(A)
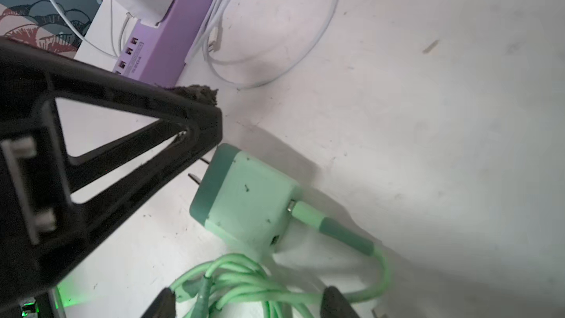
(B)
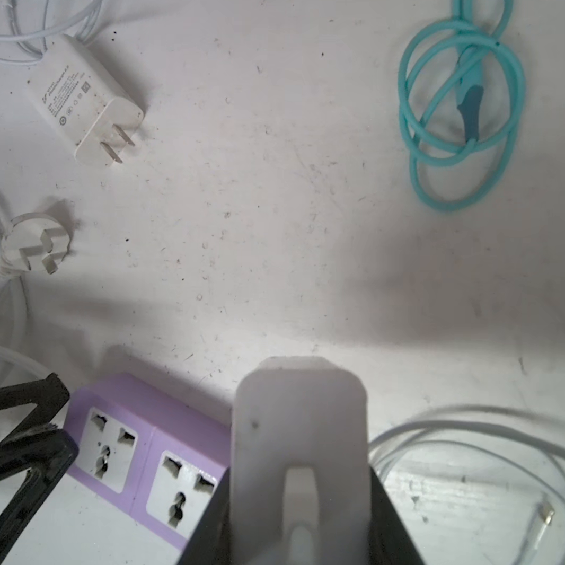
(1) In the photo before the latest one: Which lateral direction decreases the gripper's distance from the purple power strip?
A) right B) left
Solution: B
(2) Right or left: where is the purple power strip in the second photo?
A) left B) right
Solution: A
